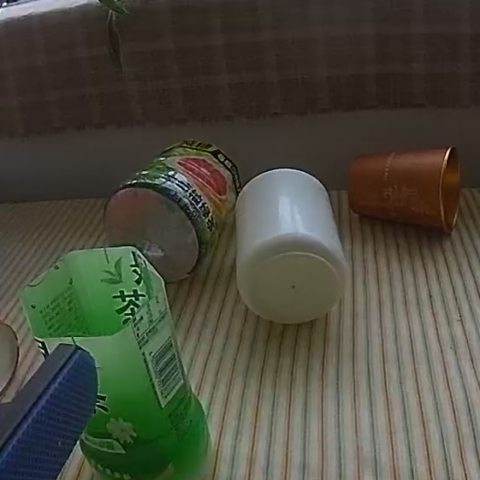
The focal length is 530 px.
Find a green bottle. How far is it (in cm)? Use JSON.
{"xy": [126, 393], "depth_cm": 18.8}
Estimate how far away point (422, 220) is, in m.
0.415
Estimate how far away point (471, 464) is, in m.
0.238
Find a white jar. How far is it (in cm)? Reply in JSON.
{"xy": [288, 256], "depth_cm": 31.3}
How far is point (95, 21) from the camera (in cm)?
47.7
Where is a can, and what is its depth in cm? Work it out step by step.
Pixel: (173, 213)
Opposite edges: (132, 175), (220, 234)
Span in pixels = sqrt((220 - 132)^2 + (234 - 175)^2) = 106 px
True span ≈ 7.6 cm
Distance from the camera = focal length * true span / span in pixels = 530 * 7.6 / 106 = 38.0 cm
